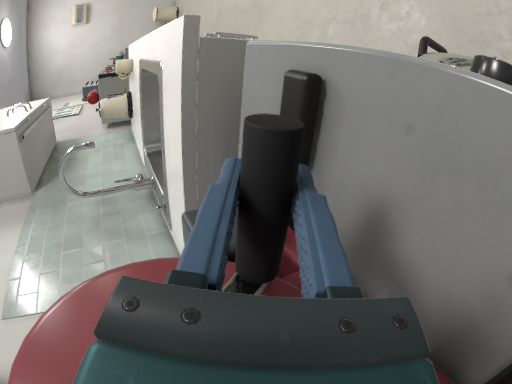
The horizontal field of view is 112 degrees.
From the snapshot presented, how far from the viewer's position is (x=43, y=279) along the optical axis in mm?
556

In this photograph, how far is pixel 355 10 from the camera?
3.224 feet

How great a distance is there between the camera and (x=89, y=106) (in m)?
2.488

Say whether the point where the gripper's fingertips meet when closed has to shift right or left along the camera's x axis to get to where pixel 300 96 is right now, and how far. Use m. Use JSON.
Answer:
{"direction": "right", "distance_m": 0.034}

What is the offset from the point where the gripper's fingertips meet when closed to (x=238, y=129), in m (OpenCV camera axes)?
(-0.043, -0.118, 0.369)

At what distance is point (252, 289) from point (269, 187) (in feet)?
0.233

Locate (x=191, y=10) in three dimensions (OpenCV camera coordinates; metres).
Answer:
(-0.844, -2.376, 2.802)

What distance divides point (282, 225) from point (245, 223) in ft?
0.066

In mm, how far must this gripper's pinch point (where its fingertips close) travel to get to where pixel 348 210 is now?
110

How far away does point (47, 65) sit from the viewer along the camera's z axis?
2.816 metres

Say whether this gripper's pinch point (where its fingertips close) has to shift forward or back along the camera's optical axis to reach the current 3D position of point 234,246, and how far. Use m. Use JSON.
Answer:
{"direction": "forward", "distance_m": 0.061}

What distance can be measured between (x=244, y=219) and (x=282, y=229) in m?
0.022

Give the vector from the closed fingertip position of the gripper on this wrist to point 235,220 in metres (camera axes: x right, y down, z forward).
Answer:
(-0.027, 0.041, 0.093)

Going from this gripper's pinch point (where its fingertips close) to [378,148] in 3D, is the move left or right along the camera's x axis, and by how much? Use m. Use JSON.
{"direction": "right", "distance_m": 0.092}

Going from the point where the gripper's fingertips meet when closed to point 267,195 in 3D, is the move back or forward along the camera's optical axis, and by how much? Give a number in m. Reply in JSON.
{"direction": "back", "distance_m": 0.040}

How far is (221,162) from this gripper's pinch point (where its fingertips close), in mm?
398

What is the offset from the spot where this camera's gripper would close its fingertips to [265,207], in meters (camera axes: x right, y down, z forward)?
(-0.002, 0.020, -0.036)

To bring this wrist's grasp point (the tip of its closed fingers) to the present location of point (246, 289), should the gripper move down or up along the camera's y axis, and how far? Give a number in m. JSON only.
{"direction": "down", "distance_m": 0.073}

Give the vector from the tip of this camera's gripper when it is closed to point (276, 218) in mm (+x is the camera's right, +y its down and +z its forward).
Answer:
(4, 26, -32)

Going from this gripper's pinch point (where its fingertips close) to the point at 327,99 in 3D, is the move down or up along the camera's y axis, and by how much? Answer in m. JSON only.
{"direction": "up", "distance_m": 0.075}
